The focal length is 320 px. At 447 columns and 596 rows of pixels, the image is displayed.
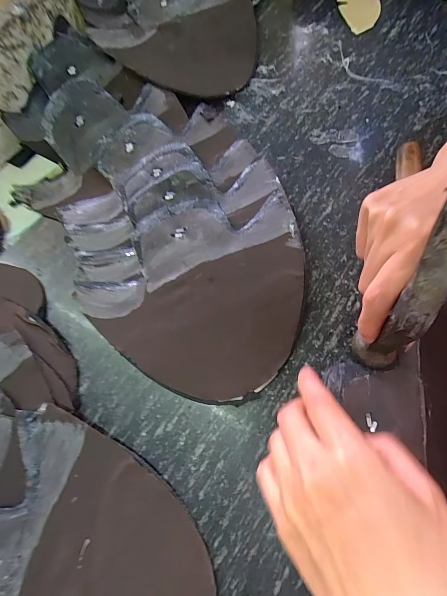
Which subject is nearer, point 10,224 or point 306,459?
point 306,459

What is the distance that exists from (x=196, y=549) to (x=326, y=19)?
57.5cm

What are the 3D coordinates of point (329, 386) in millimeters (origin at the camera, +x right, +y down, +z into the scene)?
(78, 65, 220)

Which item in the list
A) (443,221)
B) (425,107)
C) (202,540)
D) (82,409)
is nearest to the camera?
(443,221)

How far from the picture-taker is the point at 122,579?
195 millimetres

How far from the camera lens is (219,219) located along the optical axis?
0.293 metres

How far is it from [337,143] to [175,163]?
167 millimetres

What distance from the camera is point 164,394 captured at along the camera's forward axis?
252 millimetres

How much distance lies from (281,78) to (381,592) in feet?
1.515

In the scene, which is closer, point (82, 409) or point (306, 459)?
point (306, 459)

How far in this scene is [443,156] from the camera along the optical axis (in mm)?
197

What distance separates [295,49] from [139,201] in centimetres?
28.1

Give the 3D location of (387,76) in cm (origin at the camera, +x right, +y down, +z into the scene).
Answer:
(18.7, -24.8, 35.1)

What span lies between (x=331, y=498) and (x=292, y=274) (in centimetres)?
16.8

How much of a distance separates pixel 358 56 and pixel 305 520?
468mm

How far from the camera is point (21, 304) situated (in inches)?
11.90

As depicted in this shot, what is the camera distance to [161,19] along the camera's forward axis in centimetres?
40.3

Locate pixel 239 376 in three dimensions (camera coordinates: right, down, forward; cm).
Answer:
(1.4, 6.1, 24.0)

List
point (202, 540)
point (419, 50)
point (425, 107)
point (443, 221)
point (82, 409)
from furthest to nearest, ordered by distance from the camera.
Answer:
point (419, 50) > point (425, 107) > point (82, 409) > point (202, 540) > point (443, 221)

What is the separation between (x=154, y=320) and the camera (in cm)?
26.9

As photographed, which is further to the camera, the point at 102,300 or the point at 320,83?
the point at 320,83

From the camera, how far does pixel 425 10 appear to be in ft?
1.242

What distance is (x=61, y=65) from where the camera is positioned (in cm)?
41.3
